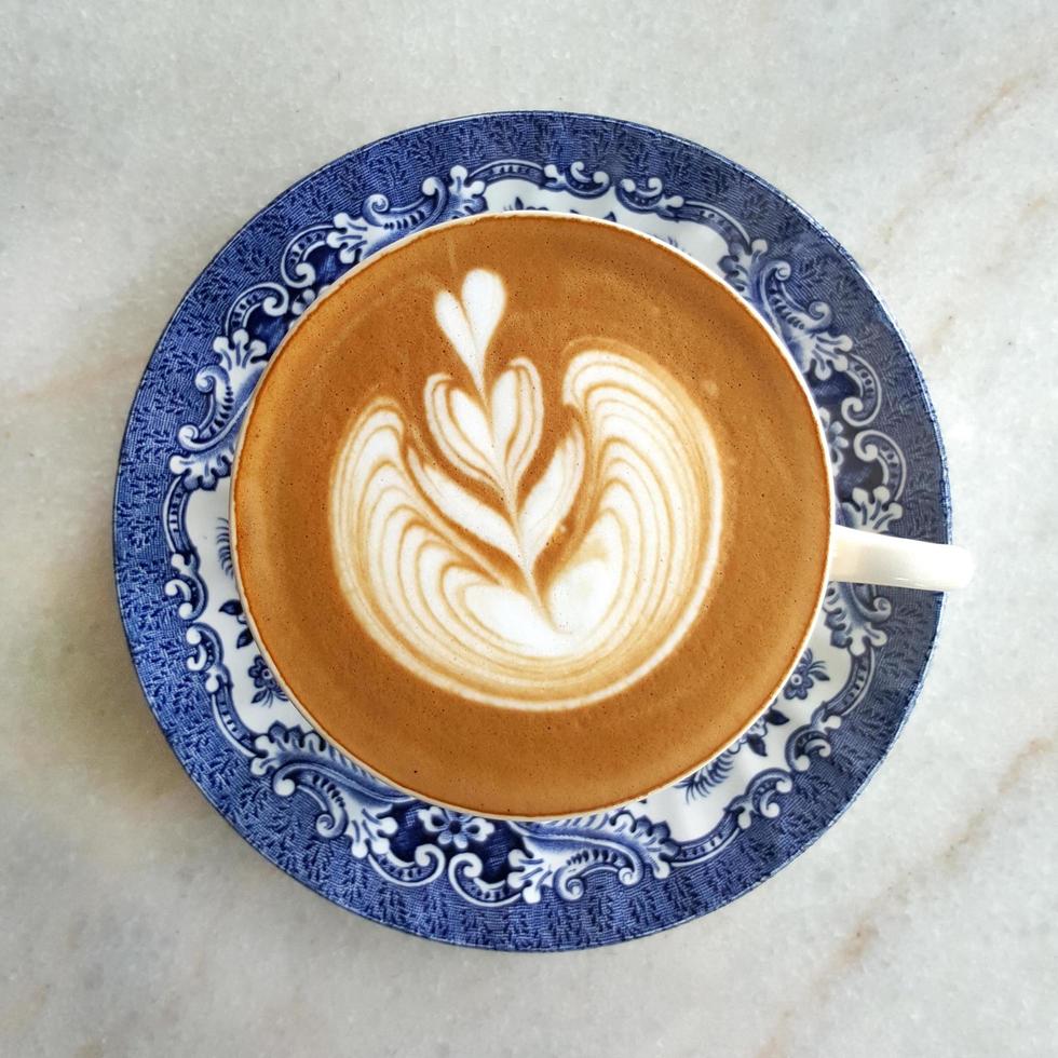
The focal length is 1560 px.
How wide does the coffee cup near (539, 515) measure (cm)? Number only.
10.1
Based on this photo, what's the distance between the saucer near (393, 825) and the cup rim near (720, 287) (cm)? Number only.
11.6
What does the cup rim near (720, 287) measure across (cm)? Number only.
10.2
Judging by the image, how wide do you think the saucer near (393, 825) is (cm)? Number only.
15.2
Please, the length of the white ceramic cup near (840, 538) (cm)? Number only.
12.3
Camera distance of the saucer near (393, 825) (cm)? Number only.
29.2
